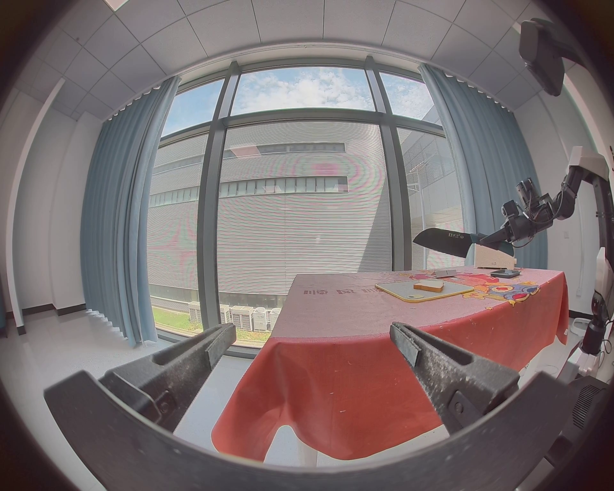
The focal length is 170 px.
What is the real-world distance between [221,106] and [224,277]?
1444mm

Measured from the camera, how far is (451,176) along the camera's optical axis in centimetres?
114.6

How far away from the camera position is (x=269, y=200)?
1214 mm

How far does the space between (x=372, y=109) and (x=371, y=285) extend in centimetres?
157.3

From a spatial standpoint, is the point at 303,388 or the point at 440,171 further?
the point at 440,171

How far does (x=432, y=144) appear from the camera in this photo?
117.8cm

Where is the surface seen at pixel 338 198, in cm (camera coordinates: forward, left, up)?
(120.6, -23.5, 34.4)

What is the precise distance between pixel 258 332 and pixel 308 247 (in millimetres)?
790

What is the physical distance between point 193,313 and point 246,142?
4.942 ft

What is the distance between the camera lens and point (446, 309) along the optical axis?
0.26 meters

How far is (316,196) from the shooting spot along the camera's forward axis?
3.962 ft

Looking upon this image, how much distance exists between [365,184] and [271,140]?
0.83 m

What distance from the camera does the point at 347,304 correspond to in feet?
1.17

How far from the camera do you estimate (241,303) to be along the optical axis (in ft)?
4.02

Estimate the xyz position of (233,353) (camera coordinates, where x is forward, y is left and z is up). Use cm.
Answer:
(112.0, 58.4, -86.4)

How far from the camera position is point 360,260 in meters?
1.21

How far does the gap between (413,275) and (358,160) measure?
3.194 ft

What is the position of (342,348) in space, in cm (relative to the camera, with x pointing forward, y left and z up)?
(19.6, -4.6, -13.7)

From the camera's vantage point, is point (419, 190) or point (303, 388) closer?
point (303, 388)

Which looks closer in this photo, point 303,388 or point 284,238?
point 303,388

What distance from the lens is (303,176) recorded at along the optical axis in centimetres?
120.8
